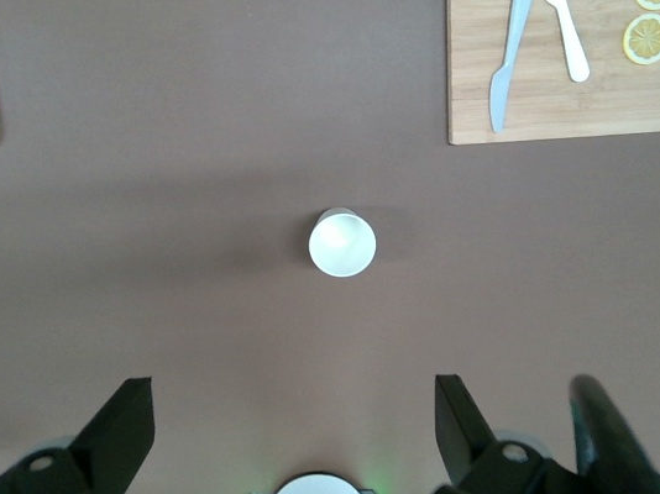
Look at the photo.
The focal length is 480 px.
Seen from the wrist camera, the nearer-at-hand white cup at <342, 243> is offset from the fingertips by 1.4 inches right.
Projected onto the approach axis, the distance from the fingertips to the nearer-at-hand white cup at <342, 243> comes to 16.6 inches.
